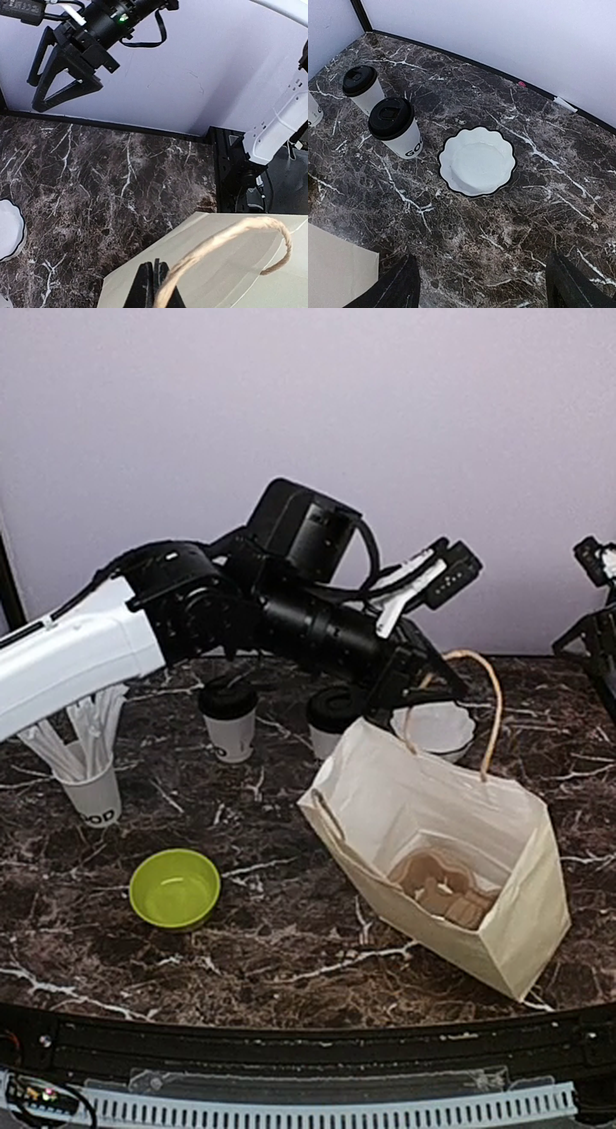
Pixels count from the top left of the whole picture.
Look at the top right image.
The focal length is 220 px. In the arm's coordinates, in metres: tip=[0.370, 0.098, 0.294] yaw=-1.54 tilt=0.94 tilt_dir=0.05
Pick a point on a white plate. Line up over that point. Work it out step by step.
White plate: pixel (477, 160)
Going straight down, the gripper lands at: (489, 263)
Gap right in the image ≈ -0.020 m
Gap up in the image ≈ 0.191 m
Image right, in the arm's axes = (cos(yaw), sin(yaw)) = (cos(-1.54), sin(-1.54)) = (0.031, -1.000)
Image up, in the arm's axes = (-sin(yaw), cos(yaw)) = (1.000, 0.031)
Move = gap right * image right + gap up * image up = -0.020 * (0.031, -1.000) + 0.191 * (1.000, 0.031) = (0.190, 0.026) m
New position = tip + move = (0.370, 0.098) + (0.190, 0.026) = (0.560, 0.124) m
Distance to move = sqrt(0.190^2 + 0.026^2) = 0.192 m
Lined up before the move (within 0.02 m)? 0.192 >= 0.02, so no
